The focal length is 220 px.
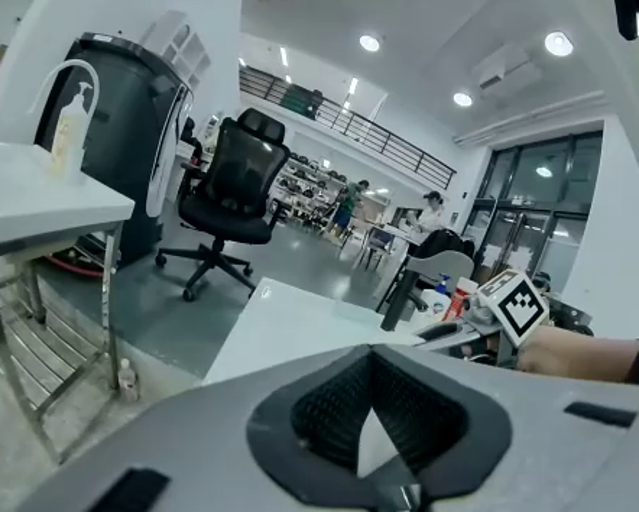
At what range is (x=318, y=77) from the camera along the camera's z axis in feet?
17.12

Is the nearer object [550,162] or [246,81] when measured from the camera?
[550,162]

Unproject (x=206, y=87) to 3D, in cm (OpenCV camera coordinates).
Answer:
(-176.0, -234.6, 257.7)

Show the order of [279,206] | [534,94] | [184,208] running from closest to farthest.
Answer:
[184,208], [279,206], [534,94]

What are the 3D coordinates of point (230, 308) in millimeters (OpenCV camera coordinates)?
(-496, 293, 1208)

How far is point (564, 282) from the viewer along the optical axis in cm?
226.5

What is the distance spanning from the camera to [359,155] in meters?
5.77

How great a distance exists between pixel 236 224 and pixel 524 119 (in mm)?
6214

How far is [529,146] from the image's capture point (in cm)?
346.5

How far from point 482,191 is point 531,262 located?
8.961 ft

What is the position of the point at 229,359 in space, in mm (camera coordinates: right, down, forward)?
(-130, 145, 296)

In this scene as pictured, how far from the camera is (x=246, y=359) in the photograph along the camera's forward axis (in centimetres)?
31.0

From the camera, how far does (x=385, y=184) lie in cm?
597.5

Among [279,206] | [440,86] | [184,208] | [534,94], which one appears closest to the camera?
[184,208]

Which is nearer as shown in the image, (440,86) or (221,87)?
(221,87)

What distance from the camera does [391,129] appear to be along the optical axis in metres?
5.58

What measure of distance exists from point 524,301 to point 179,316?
122.0 cm

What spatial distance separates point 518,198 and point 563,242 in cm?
162.0

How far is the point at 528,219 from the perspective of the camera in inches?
130.62

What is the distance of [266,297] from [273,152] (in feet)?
4.32

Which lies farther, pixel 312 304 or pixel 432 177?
pixel 432 177

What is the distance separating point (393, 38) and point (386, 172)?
3649mm

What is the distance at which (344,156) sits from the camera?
231.07 inches
